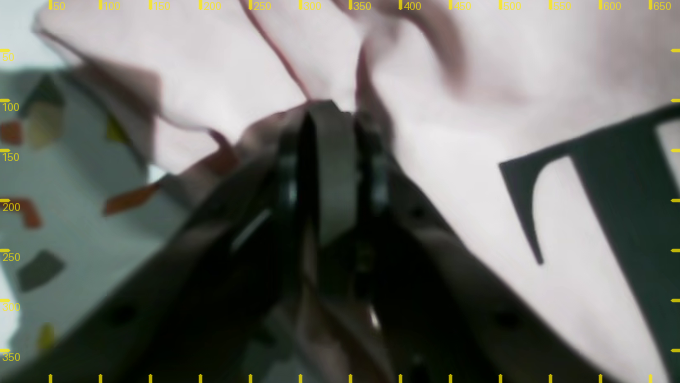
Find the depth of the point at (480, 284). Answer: That's 7.1 centimetres.
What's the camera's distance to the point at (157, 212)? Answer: It's roughly 10.5 centimetres from the lens.
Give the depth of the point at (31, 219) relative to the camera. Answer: 9.9 centimetres, roughly.
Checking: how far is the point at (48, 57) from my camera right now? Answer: Approximately 9.9 centimetres.
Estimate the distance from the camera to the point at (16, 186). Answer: Around 9.8 centimetres.
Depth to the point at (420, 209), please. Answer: Estimated at 8.7 centimetres.
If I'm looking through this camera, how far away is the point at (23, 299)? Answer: The camera is 9.9 centimetres from the point at (23, 299).
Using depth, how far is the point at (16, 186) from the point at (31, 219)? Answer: ~0.8 centimetres
